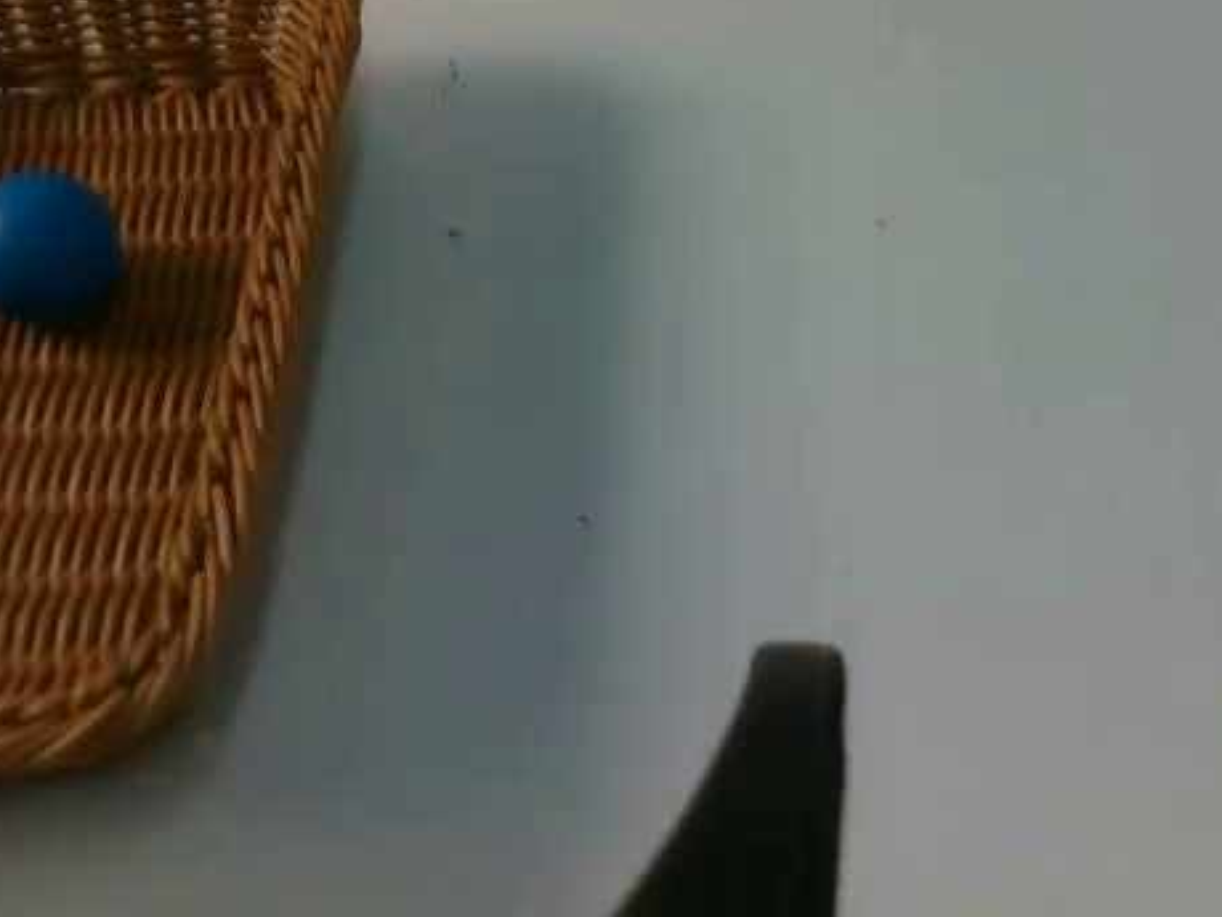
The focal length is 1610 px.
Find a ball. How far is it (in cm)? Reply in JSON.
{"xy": [43, 243], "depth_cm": 46.6}
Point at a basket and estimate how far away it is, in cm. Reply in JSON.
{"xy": [298, 229], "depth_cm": 44.6}
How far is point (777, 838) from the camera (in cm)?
8.8
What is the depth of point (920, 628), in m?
0.430
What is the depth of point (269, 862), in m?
0.393
